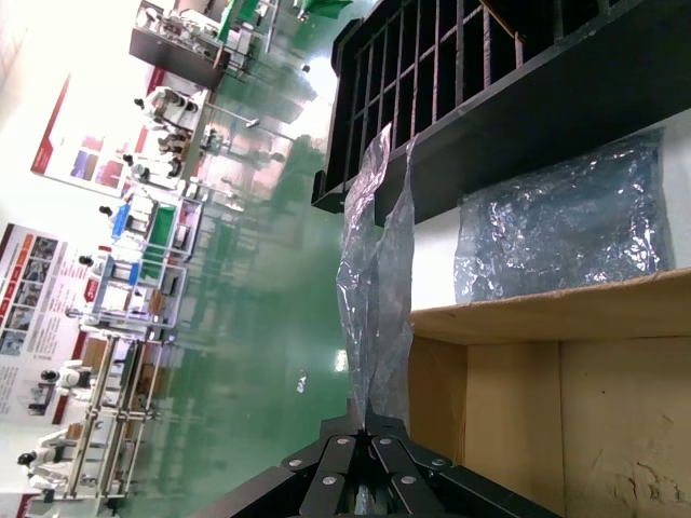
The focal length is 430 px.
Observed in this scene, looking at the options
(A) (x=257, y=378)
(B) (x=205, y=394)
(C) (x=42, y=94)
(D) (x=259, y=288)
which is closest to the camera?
(A) (x=257, y=378)

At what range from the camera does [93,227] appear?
6.922 m

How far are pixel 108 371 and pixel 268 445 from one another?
14.168 feet

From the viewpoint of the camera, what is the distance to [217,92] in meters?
7.509

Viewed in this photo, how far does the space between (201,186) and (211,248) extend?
1701 mm

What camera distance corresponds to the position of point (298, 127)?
398.0 centimetres

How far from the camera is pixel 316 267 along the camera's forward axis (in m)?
2.916

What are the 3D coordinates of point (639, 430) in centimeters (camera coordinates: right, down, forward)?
(24.7, 14.4, 34.9)

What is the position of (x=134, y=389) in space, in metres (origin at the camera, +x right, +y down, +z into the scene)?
(-2.963, 1.880, 5.982)

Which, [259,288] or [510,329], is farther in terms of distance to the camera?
[259,288]

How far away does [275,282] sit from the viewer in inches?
138.17

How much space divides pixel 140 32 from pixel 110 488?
6.797 meters

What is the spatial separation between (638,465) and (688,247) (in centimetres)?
18.4

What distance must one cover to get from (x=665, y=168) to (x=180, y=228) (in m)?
6.870

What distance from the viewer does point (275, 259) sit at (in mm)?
3644

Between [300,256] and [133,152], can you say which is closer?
[300,256]

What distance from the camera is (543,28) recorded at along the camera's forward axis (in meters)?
0.415

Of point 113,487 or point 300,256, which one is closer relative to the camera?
point 300,256

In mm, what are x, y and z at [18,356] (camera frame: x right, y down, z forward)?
(-4920, 1516, 6364)

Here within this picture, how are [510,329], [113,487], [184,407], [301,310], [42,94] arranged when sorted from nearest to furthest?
[510,329], [301,310], [184,407], [113,487], [42,94]

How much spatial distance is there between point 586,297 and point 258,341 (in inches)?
133.31

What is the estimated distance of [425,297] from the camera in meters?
0.616

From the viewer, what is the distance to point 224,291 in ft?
15.629
